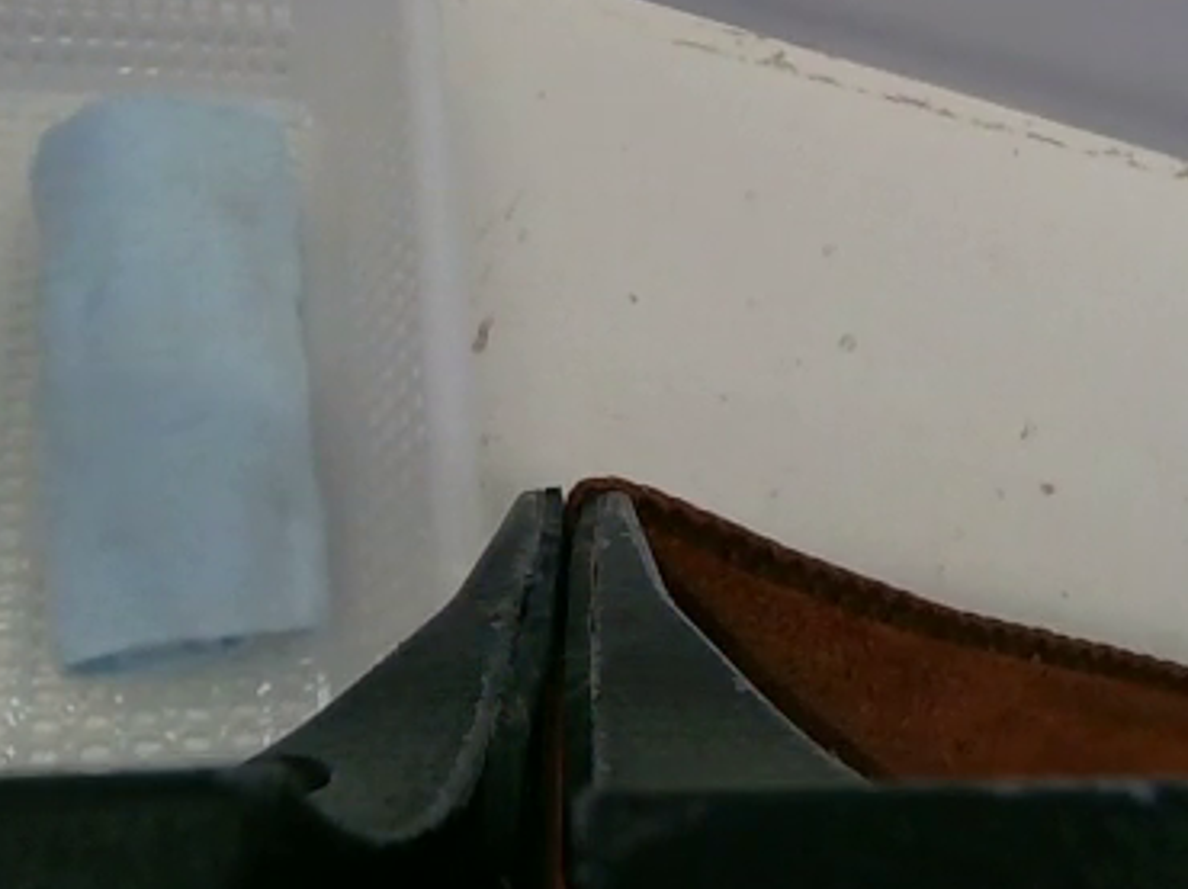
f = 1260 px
- light sky-blue towel position in the image: <181, 373>
